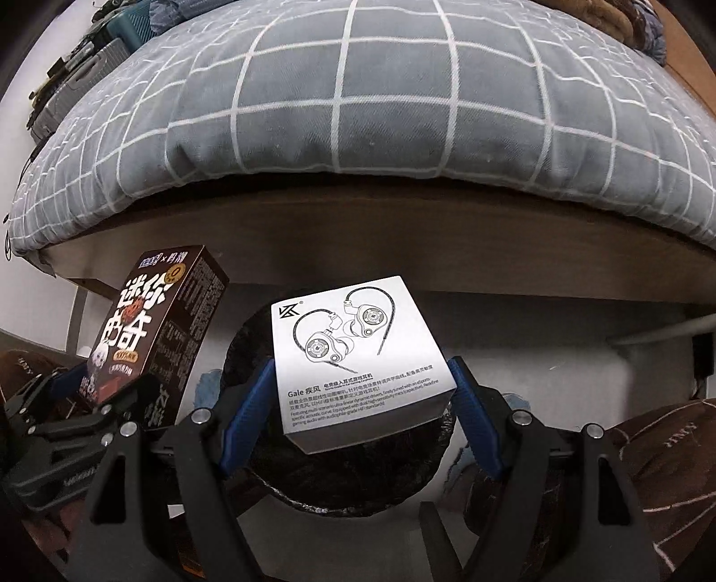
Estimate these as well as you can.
Question: From the camera, how far is the surface at 511,345? Use a full sentence.
Answer: Measured from the camera, the surface at 511,345 is 51.6 centimetres away.

Question: Can you estimate how far the white earphone box at 358,354 is from the grey checked quilt at 358,134? Use a full sentence.
Answer: The estimated distance from the white earphone box at 358,354 to the grey checked quilt at 358,134 is 9.4 centimetres.

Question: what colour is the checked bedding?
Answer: grey with white lines

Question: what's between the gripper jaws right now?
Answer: a small earphone box

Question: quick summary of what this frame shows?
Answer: A gripper with blue pads holds an earphone box over a bin with a black liner next to a bed, while another gripper at the left is by a brown snack carton.

